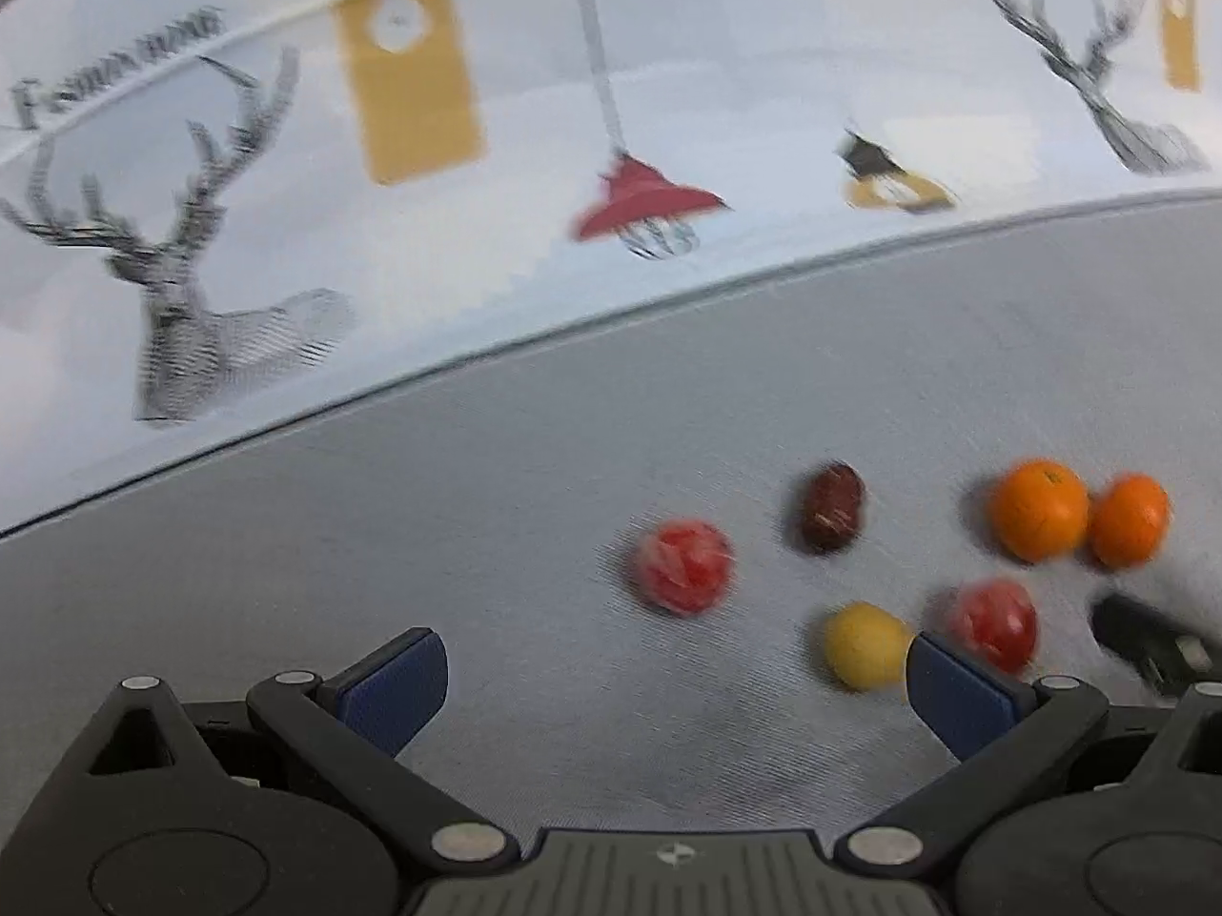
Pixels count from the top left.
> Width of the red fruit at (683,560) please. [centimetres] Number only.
3.1
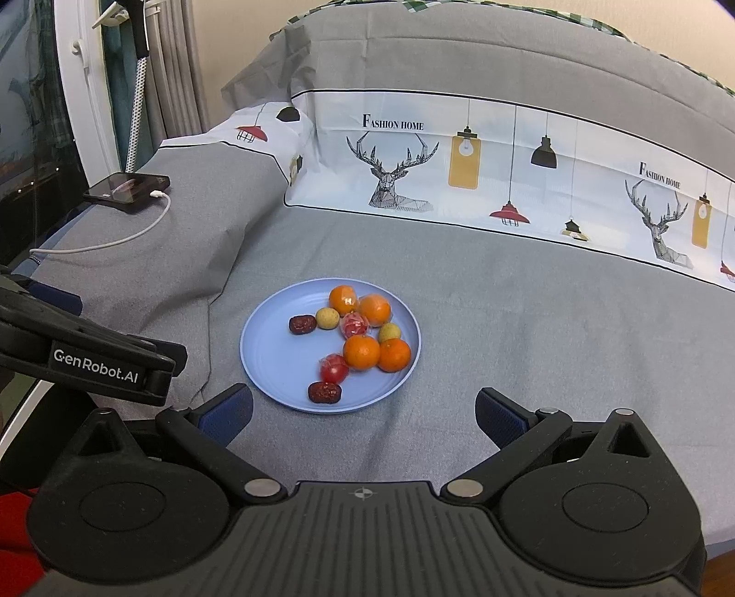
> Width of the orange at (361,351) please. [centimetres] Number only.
3.8
